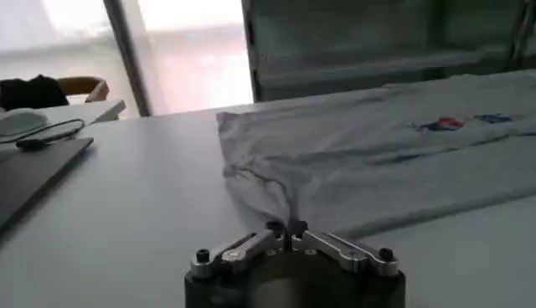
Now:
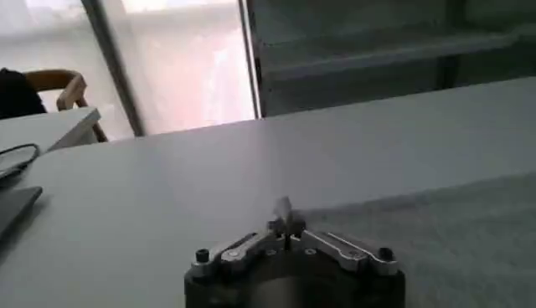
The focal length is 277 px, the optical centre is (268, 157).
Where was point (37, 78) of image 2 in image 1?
[68, 84]
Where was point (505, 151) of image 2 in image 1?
[407, 119]
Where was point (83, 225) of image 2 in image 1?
[120, 158]
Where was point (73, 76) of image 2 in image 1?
[98, 82]
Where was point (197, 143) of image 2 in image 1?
[199, 118]
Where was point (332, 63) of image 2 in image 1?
[320, 73]
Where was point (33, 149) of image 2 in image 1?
[79, 122]
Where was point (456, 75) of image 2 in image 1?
hidden
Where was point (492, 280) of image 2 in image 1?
[358, 172]
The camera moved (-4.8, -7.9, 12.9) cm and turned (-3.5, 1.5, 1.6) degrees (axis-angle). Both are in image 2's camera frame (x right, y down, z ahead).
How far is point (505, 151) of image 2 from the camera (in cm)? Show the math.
In image 1: (407, 119)
Lens distortion: small
With the camera's turn undone = (407, 119) rotated by (3.5, -1.5, -1.6) degrees = (398, 98)
Parallax in x = 398 - 505 = -107 px
Pixels from centre = 398 - 268 = 130 px
Depth = (focal length * move right - pixels from centre * move ahead) / parallax = (277 * (-4.8) - 130 * 12.9) / (-107) = (-1329.6 - 1677) / (-107) = -3006.6 / (-107) = 28.1 cm
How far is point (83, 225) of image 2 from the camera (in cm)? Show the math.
In image 1: (120, 158)
Lens distortion: small
With the camera's turn undone = (120, 158) rotated by (3.5, -1.5, -1.6) degrees = (110, 145)
Parallax in y = 145 - 225 = -80 px
Pixels from centre = 145 - 157 = -12 px
Depth = (focal length * move down - pixels from centre * move ahead) / parallax = (277 * (-7.9) - (-12) * 12.9) / (-80) = (-2188.3 - (-154.8)) / (-80) = -2033.5 / (-80) = 25.4 cm
